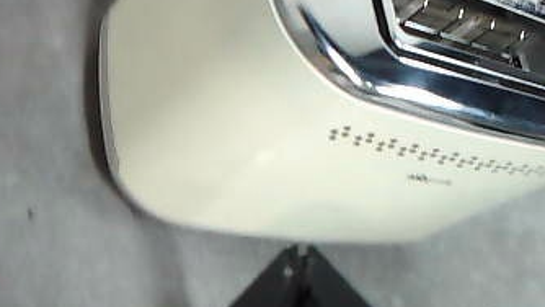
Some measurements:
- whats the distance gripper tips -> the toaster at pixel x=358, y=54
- Looks like 15.4 cm.
